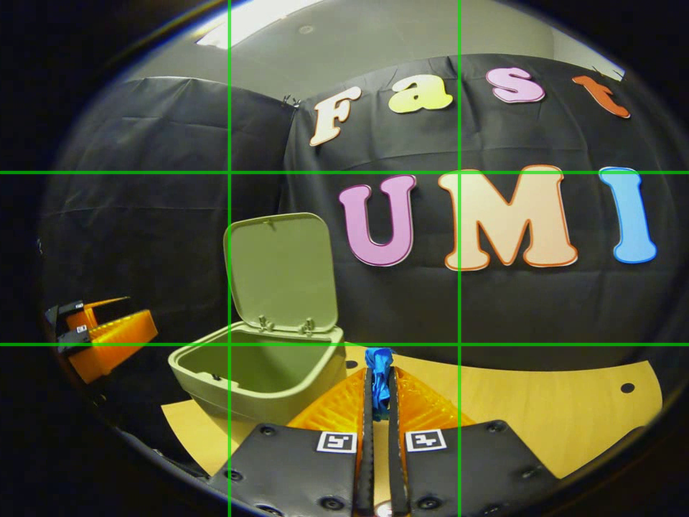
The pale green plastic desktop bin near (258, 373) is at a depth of three hundred seventy-nine millimetres.
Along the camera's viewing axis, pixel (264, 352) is three hundred seventy-eight millimetres out.
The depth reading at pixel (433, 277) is six hundred thirty-four millimetres.
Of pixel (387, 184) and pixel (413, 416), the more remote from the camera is pixel (387, 184).
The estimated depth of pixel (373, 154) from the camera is seven hundred fifty-one millimetres.
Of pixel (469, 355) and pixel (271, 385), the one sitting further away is pixel (469, 355).
